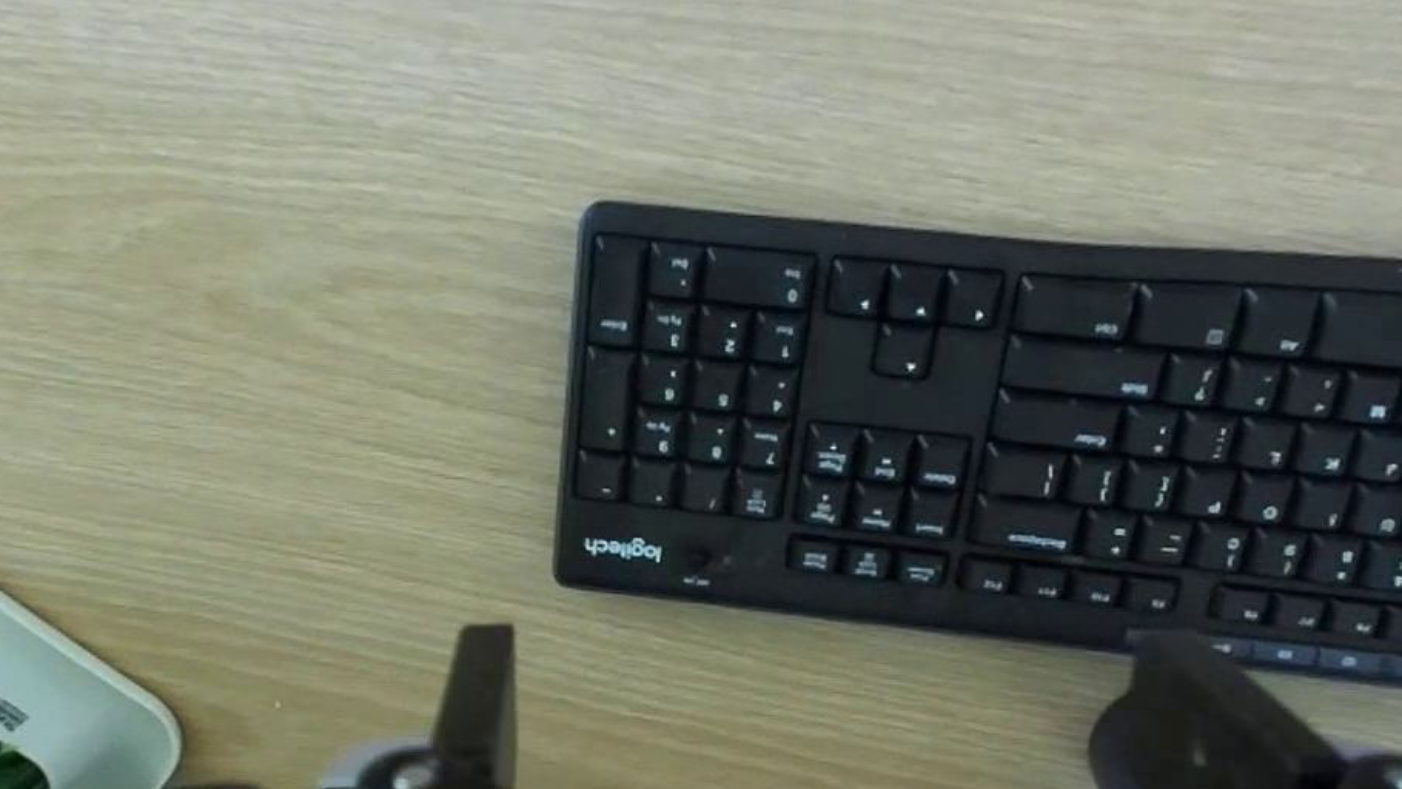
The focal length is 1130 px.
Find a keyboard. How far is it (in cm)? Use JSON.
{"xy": [983, 435], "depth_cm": 39.4}
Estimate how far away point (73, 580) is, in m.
0.47
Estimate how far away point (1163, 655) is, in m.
0.15
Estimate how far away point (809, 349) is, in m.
0.39
